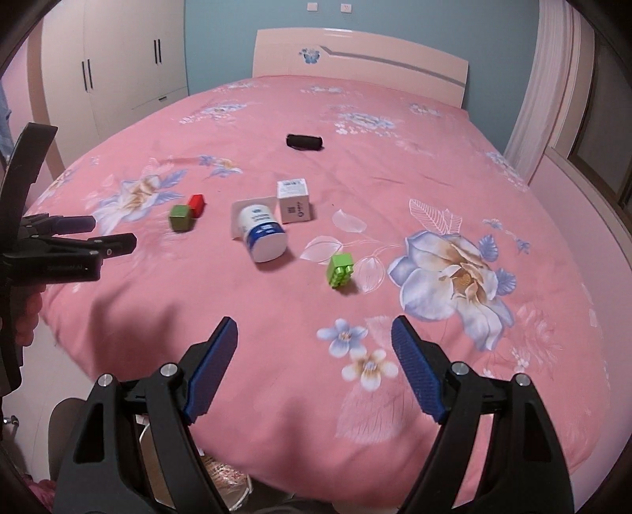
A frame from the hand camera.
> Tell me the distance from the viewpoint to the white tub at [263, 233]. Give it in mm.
265 mm
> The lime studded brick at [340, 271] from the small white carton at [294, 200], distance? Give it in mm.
134 mm
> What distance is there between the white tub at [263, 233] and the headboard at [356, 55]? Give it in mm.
1948 mm
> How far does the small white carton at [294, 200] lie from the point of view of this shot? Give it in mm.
330 mm
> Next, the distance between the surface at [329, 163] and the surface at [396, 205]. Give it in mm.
180 mm
